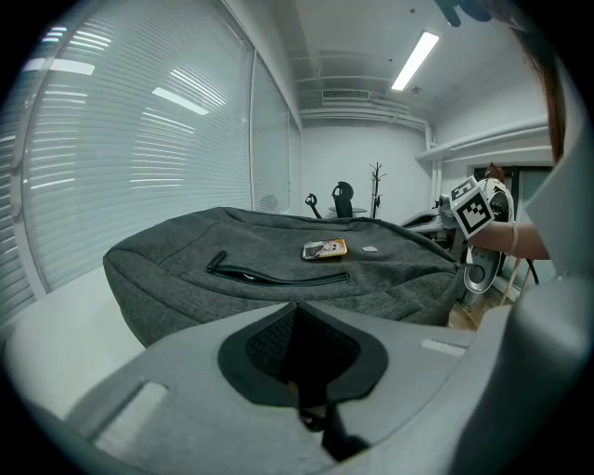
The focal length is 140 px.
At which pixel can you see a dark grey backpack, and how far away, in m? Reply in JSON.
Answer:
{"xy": [278, 260], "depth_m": 0.199}

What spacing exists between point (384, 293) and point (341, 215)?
1.425 metres

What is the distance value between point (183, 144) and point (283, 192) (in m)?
1.405

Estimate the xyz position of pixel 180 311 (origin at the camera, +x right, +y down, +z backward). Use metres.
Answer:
(-0.085, 0.056, -0.078)

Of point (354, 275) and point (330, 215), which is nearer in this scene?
point (354, 275)

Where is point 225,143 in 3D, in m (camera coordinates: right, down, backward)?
(-0.403, -0.531, -0.668)

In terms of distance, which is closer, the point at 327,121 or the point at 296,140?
the point at 296,140

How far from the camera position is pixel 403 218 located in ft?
9.406

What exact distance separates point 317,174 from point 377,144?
1.628 m

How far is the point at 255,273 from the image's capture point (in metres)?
0.153

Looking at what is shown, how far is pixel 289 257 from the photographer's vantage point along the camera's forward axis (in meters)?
0.216

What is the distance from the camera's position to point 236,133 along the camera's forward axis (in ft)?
2.416

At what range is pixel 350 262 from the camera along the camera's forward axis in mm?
188

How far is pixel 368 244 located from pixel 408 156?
394.9 cm

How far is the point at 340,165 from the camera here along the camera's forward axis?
295.1cm

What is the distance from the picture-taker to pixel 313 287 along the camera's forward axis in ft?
0.473

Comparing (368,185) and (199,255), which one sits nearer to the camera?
(199,255)

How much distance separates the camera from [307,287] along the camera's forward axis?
0.144 meters
